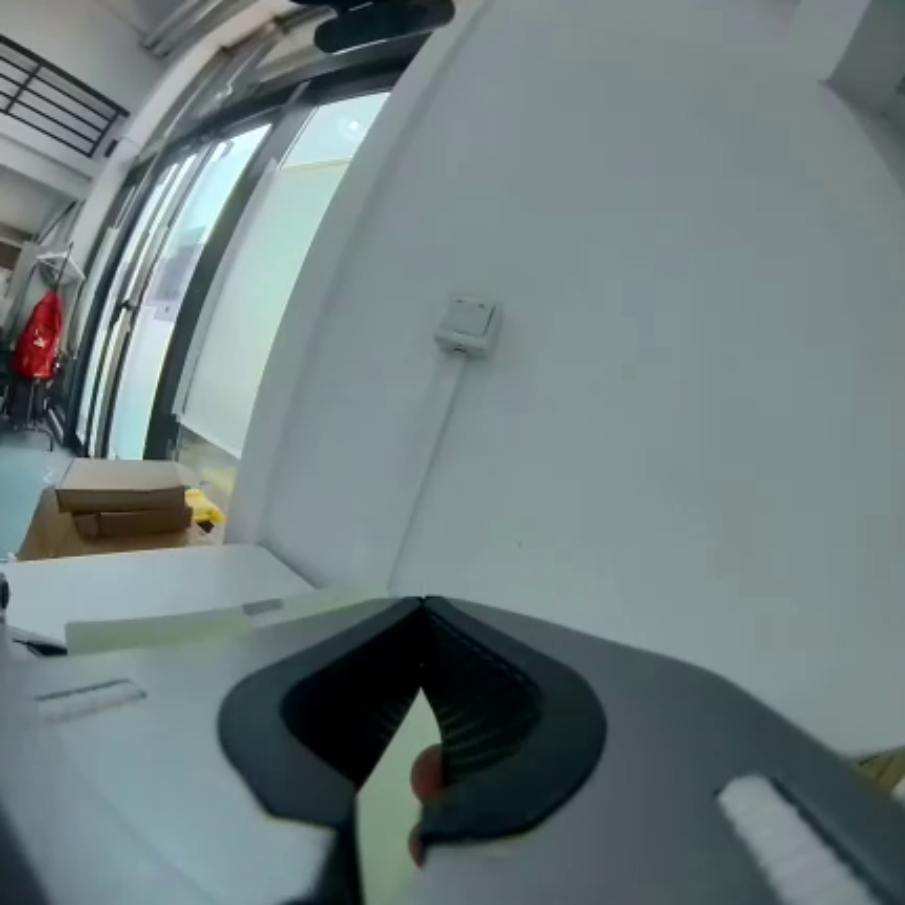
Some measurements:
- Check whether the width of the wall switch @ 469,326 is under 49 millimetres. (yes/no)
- no
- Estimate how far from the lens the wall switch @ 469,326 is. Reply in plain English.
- Seen from the camera, the wall switch @ 469,326 lies at a depth of 456 millimetres.
